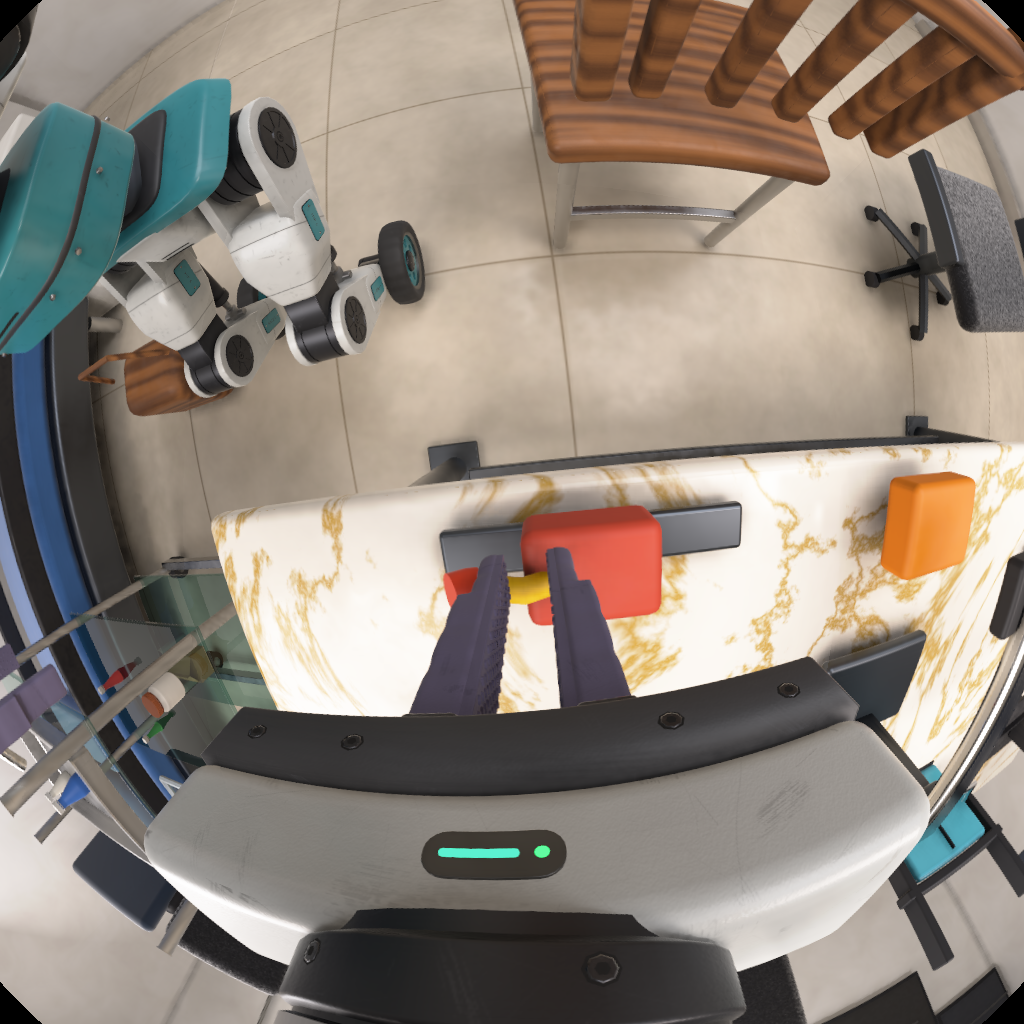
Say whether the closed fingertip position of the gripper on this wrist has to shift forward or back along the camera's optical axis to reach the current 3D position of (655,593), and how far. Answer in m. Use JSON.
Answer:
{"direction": "forward", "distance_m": 0.021}

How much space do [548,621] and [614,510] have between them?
0.250 feet

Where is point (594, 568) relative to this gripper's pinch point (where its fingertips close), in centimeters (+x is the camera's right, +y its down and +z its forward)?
(3.7, 0.0, 1.9)

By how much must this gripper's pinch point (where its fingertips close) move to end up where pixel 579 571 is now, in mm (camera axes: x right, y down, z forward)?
(29, 2, 19)

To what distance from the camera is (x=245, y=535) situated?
12.69 inches

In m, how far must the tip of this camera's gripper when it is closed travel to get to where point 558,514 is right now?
0.058

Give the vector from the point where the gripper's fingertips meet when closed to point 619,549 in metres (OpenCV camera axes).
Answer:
(0.050, -0.010, 0.015)

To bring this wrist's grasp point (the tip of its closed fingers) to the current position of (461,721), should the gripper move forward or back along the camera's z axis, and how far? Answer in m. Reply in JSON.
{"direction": "back", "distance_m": 0.134}

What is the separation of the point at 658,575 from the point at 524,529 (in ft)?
0.265

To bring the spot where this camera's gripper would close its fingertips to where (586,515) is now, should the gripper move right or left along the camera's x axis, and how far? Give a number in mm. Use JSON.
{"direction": "right", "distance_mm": 36}

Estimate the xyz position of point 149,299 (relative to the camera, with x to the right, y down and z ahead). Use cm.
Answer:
(-58.1, -34.1, 43.0)

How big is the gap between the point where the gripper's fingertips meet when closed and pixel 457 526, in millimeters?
113

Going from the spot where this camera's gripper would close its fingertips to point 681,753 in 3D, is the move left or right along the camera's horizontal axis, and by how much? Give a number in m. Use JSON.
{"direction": "right", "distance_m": 0.019}

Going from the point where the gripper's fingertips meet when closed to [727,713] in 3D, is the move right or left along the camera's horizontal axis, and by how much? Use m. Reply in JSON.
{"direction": "right", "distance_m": 0.030}

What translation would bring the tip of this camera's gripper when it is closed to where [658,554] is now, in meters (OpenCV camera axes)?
(0.073, -0.007, 0.015)

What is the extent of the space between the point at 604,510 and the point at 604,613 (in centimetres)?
6.1

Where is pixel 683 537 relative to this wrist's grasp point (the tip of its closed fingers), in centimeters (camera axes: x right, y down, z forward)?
(11.2, -1.3, 7.1)

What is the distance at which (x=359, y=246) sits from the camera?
36.36 inches

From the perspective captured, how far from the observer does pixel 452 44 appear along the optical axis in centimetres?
70.7

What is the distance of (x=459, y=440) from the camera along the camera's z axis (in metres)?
1.050
